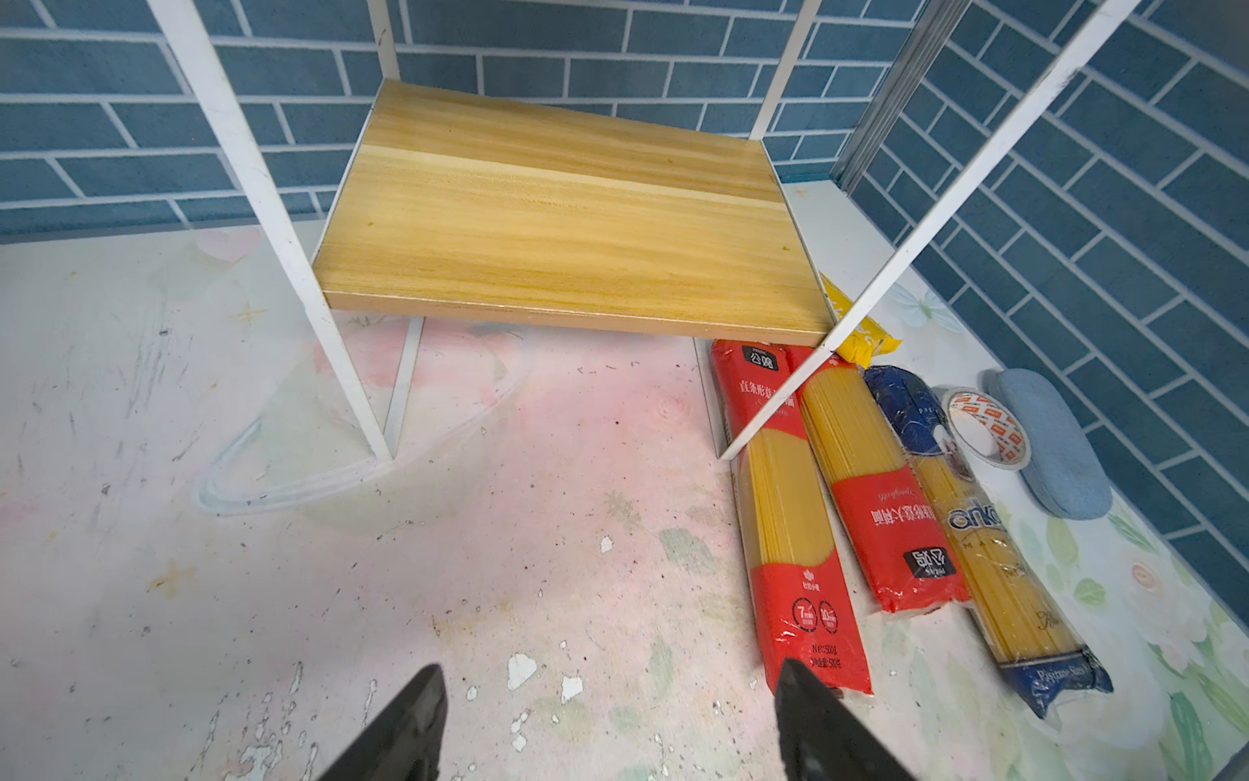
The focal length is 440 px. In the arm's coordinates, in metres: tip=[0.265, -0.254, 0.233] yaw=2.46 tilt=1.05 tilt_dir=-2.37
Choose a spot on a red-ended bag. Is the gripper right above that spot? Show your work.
Red-ended bag: pixel (804, 614)
Where the gripper would land: (541, 702)
Gap right in the image ~ 0.175 m
Gap up in the image ~ 0.048 m
Image right, in the arm's axes = (cos(yaw), sin(yaw)) = (cos(2.46), sin(2.46)) = (-0.777, 0.630)
Image up, in the arm's axes = (-sin(yaw), cos(yaw)) = (-0.630, -0.777)
Move = gap right * image right + gap up * image up = 0.175 * (-0.777, 0.630) + 0.048 * (-0.630, -0.777) = (-0.166, 0.073) m
Target = tip + move = (0.265, -0.254) + (-0.166, 0.073) = (0.099, -0.181) m
Distance to move = sqrt((-0.166)**2 + 0.073**2) = 0.181 m
Lined up (within 0.02 m)? 0.181 >= 0.02, so no
